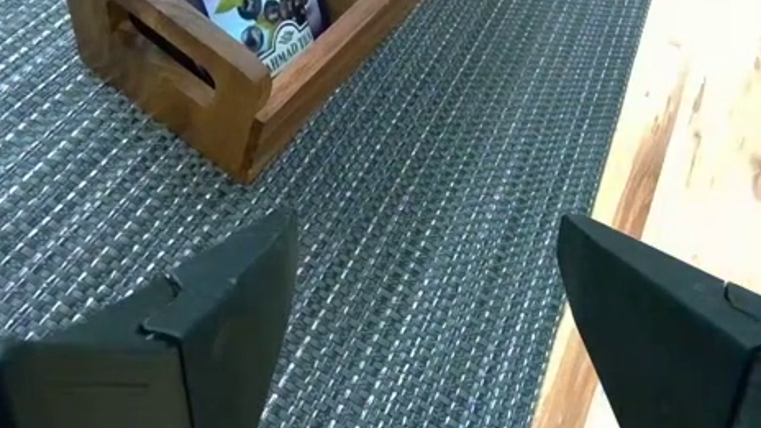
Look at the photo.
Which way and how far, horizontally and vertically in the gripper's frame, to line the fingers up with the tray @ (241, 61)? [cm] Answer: left 5.4, up 2.6
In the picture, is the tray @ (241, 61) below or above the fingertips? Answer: above
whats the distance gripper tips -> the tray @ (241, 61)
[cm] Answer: 8.3
